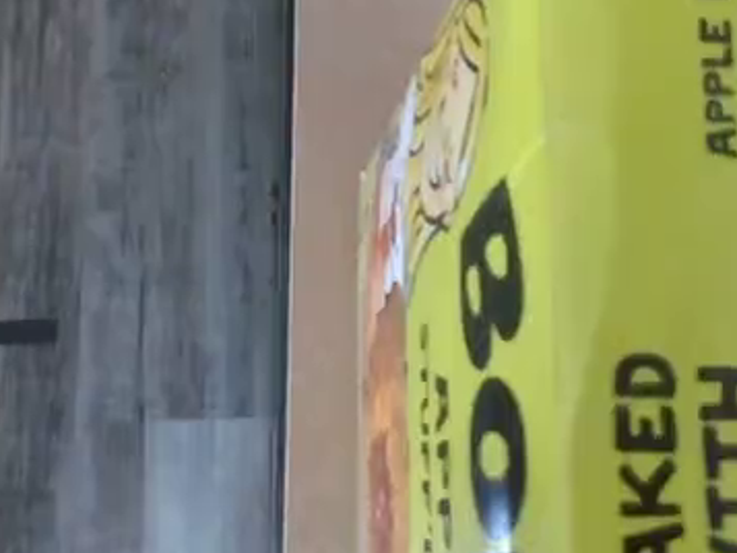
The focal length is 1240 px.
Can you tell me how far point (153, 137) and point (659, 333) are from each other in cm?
92.9

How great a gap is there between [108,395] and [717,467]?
34.97 inches

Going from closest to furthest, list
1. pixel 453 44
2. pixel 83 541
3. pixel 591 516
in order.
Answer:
1. pixel 591 516
2. pixel 453 44
3. pixel 83 541

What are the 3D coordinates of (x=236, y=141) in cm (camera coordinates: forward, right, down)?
(103.6, -11.0, -11.3)

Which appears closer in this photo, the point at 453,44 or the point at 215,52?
the point at 453,44

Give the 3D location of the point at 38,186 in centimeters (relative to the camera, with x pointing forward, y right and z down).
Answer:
(101.4, -26.6, -7.3)

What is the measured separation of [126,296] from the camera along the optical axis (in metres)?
1.00

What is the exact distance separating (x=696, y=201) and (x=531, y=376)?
27mm

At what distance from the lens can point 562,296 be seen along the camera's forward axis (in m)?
0.13

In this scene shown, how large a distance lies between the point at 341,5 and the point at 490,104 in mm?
153

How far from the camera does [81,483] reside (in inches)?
38.11

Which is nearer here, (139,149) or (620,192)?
(620,192)

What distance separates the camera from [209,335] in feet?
3.28

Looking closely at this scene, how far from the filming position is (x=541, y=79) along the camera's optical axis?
138 mm

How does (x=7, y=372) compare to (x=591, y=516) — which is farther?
(x=7, y=372)

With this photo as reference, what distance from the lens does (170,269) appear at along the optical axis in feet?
3.31

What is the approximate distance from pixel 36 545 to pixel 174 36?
42.2 centimetres

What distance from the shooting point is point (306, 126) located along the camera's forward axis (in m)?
0.29

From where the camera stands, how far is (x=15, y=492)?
0.96 meters

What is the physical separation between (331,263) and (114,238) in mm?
750

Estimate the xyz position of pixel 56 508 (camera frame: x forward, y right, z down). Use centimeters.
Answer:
(96.3, -23.4, 17.4)

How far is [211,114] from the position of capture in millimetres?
1039

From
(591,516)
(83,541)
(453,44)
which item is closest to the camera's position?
(591,516)
